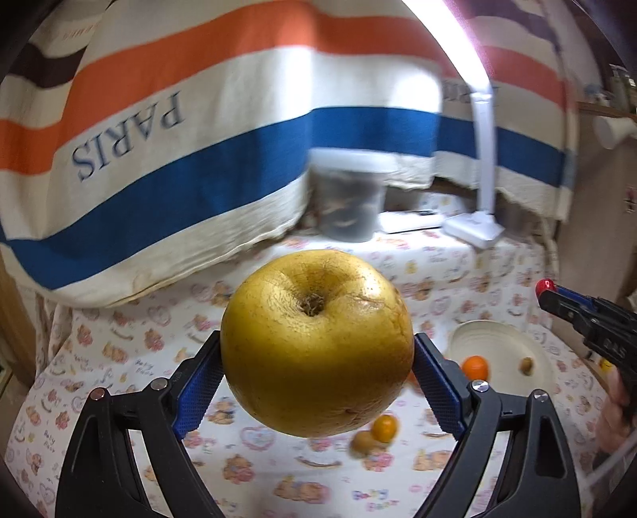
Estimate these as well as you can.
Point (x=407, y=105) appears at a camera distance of 24.8 centimetres.
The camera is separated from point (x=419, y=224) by 33.8 centimetres.
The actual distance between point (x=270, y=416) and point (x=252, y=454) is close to 16.4 centimetres.
